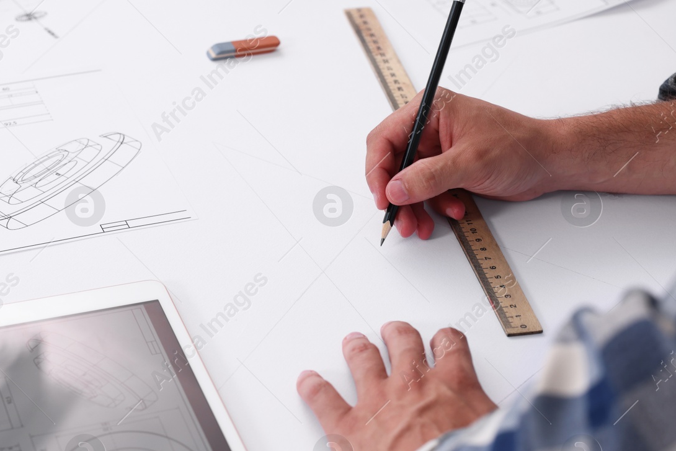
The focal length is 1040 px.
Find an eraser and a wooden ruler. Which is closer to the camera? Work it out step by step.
Eraser: pixel (242, 48), depth ≈ 75.8 cm
Wooden ruler: pixel (472, 218), depth ≈ 67.5 cm
Comparison: 67.5 < 75.8
Answer: wooden ruler
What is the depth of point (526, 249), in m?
0.656
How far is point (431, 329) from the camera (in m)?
0.599
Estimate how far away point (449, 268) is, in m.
0.640
